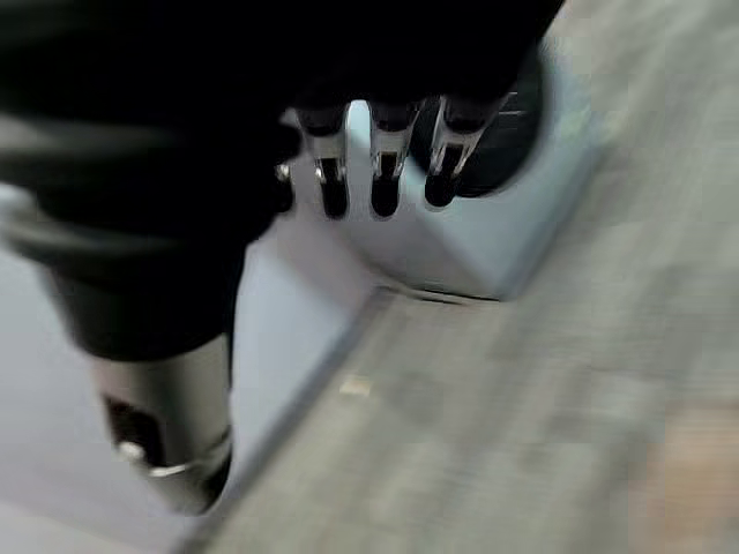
Does the point at (28, 159) sit beyond the 100 mm mark from the camera? Format: JSON
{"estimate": false}

How far is the point at (60, 494) located from the point at (569, 216) in mm? Roughly is fine. Format: JSON
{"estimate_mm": 1508}

am i right that the point at (433, 166) is further from camera than the point at (410, 466)
Format: JSON
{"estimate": false}

More than 2000 mm between the camera and the point at (569, 216)? Format: JSON
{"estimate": false}

